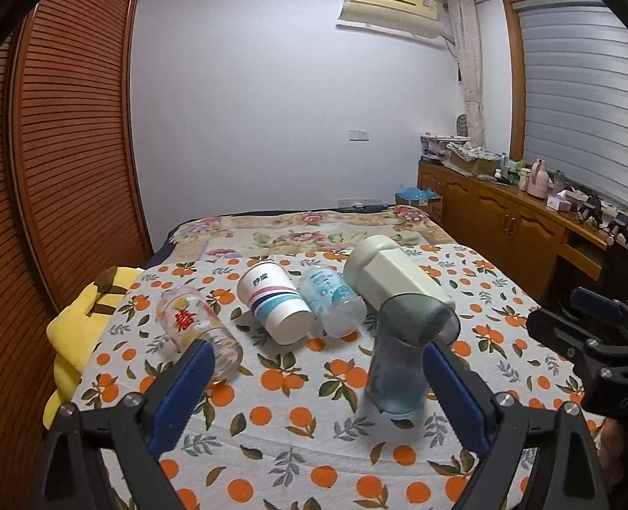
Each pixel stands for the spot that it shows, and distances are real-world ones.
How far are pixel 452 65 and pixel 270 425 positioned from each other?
2.980 metres

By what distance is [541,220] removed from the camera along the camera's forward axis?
3.515 ft

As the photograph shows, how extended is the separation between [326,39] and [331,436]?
246.6 cm

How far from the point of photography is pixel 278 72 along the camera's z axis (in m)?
1.793

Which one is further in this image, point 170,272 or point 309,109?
point 309,109

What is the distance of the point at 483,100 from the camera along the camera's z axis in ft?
5.676

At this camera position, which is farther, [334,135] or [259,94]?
[334,135]

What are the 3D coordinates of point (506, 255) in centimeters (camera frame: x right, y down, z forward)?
(119.8, -1.2, 137.2)

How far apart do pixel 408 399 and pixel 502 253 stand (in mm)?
1645

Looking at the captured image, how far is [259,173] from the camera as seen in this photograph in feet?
7.081

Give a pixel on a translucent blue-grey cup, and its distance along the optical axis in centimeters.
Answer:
(402, 352), 17.7 centimeters

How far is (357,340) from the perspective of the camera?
1.013 feet

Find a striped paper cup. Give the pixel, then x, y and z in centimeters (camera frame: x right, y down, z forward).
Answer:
[278, 305], at (-3.9, 5.4, 28.5)

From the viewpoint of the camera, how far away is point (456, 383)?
0.250 feet

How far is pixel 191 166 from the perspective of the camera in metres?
2.009

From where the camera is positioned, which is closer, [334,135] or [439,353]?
[439,353]

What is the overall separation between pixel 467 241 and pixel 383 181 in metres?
0.971

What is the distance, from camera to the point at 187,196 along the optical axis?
211.6 cm

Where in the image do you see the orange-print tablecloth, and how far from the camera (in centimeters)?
[303,449], 18.5 centimeters

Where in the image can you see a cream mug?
[391, 272]

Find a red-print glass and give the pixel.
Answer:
(194, 326)

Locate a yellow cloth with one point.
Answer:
(79, 322)

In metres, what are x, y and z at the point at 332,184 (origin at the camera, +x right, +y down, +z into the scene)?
(0.161, -0.618, 2.308)
